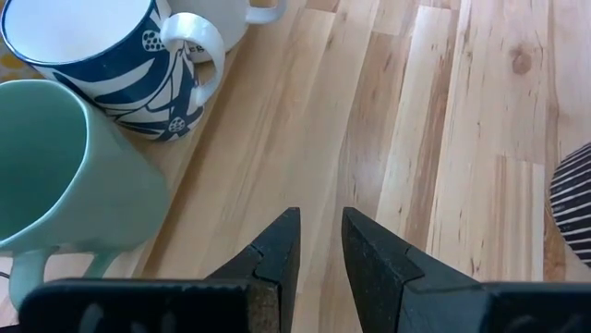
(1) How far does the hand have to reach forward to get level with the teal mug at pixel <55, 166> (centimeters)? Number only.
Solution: 8.9
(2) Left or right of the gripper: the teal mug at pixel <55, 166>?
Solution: left
